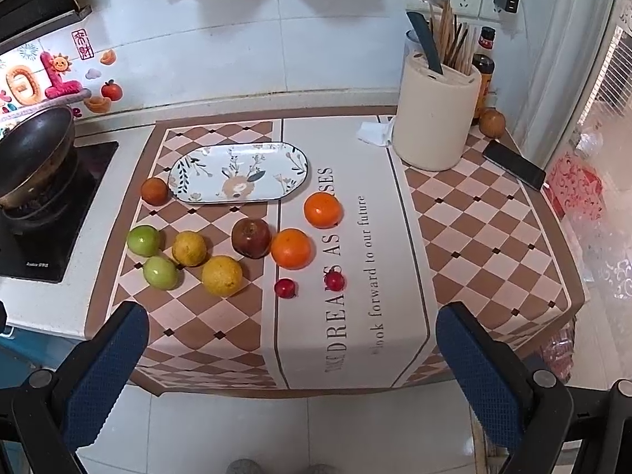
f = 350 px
How long is the oval patterned plate in actual size, in m? Roughly is fine. Leave out the unit.
Answer: 0.28
Please tell me whether the oval patterned plate or the small red tomato at (283, 288) is farther from the camera.
Answer: oval patterned plate
What's the grasp width for the small round fruit at (221, 273), in m? Roughly is fine. Leave out the unit.
Answer: 0.06
Is the phone farther from the camera than the small round fruit at (221, 273), or is it the other way around?
Answer: phone
